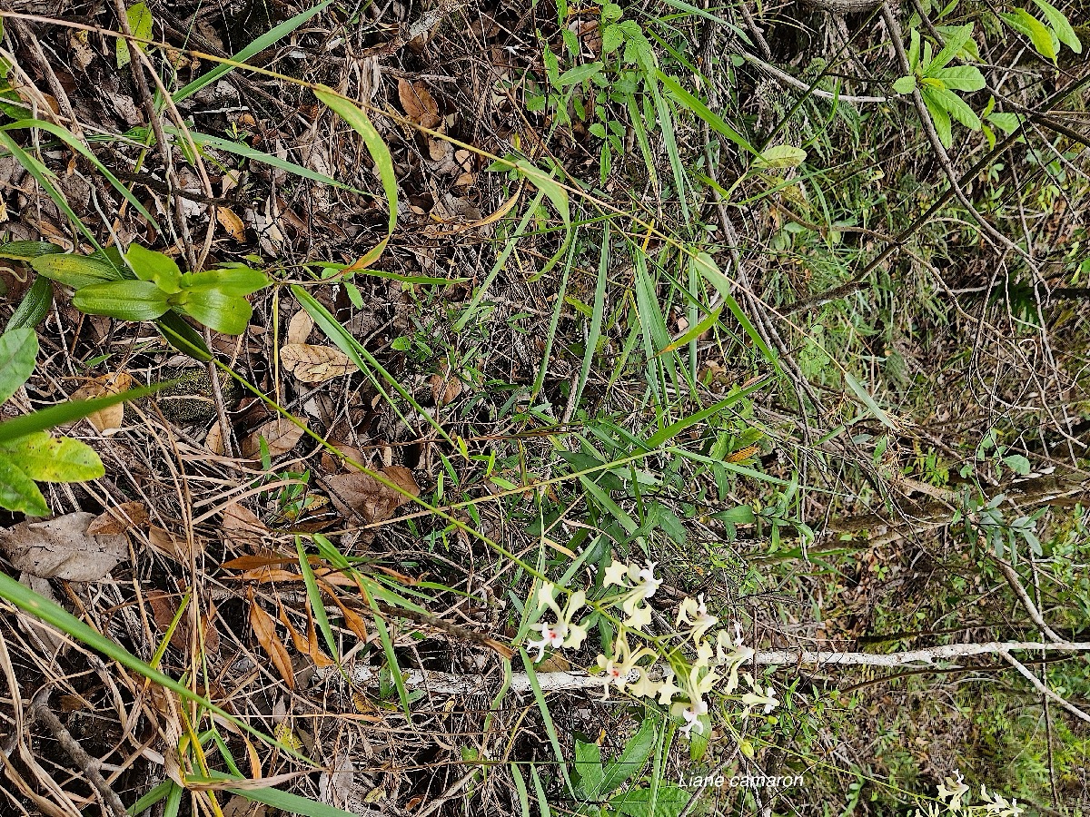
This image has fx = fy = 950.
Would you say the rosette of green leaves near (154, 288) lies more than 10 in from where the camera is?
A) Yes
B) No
A
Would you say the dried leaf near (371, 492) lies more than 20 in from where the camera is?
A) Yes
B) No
A
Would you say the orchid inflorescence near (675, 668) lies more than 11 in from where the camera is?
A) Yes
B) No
A
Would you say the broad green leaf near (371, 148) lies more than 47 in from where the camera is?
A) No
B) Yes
A
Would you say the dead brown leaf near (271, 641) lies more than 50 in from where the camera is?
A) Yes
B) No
B
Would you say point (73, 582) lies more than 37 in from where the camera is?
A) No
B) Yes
A
